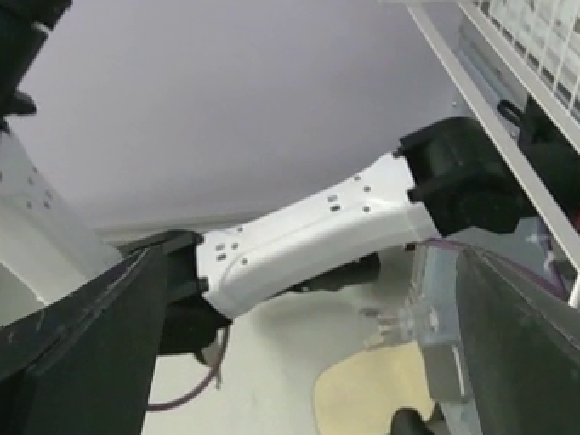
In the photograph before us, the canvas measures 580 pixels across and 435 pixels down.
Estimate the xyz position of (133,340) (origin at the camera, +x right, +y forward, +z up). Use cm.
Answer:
(-2.8, 12.3, -2.2)

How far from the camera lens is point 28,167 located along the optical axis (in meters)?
0.461

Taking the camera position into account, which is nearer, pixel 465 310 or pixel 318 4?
pixel 465 310

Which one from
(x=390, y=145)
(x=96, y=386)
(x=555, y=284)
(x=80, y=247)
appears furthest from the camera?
(x=390, y=145)

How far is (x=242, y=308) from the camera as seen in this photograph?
22.18 inches

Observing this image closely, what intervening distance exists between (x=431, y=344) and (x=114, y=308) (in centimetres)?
86.2

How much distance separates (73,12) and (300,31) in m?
0.242

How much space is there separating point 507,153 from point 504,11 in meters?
0.262

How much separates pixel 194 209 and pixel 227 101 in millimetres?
166

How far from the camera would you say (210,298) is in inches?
21.65

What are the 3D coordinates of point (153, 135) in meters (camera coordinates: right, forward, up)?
(-0.162, 0.801, 0.099)

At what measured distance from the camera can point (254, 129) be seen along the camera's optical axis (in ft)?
2.678

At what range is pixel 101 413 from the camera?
0.345ft

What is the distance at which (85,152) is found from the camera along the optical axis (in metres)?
0.802

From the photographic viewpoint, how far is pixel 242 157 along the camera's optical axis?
2.755ft

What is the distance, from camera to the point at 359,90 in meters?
0.803

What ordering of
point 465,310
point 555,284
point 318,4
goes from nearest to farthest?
point 465,310
point 555,284
point 318,4

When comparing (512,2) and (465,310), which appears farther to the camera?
(512,2)

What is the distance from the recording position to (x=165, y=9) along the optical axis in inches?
27.77

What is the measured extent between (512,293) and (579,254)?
0.310 m

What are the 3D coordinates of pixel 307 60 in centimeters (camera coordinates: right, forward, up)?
(2.0, 76.8, 18.3)

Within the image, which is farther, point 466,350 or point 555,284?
point 555,284

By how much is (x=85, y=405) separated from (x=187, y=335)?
47.4 cm
